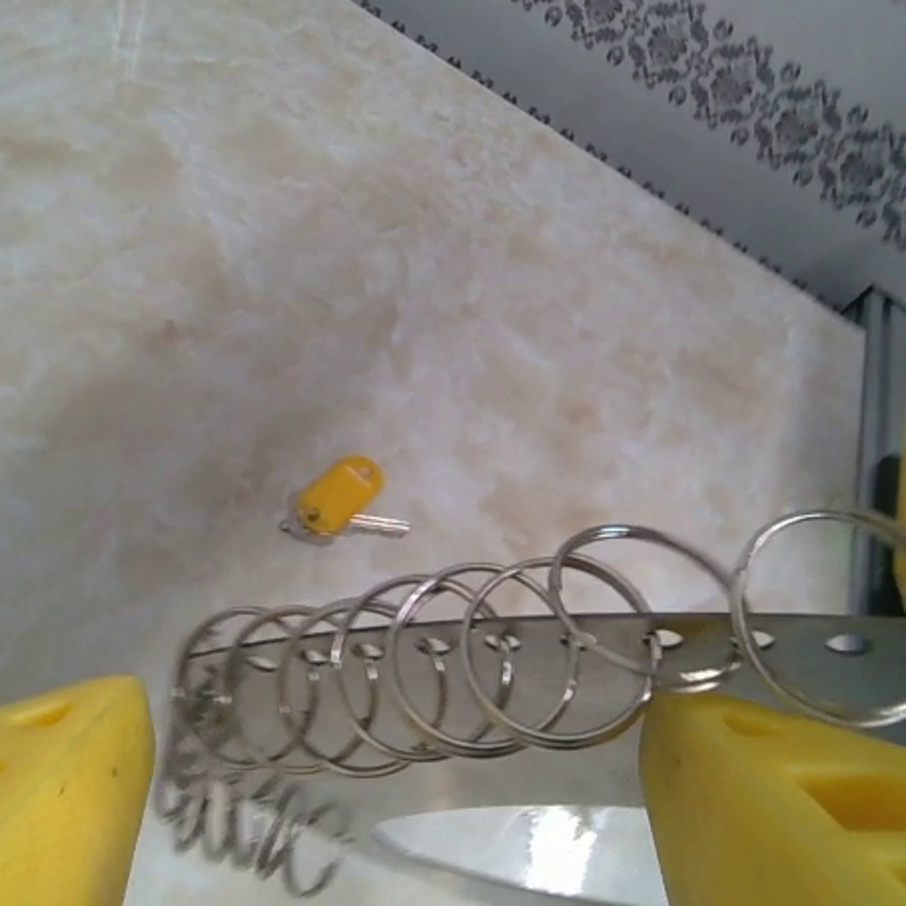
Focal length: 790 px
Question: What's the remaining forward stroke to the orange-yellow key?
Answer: About 8.9 inches along the axis.

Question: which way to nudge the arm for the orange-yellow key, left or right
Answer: Looks like left.

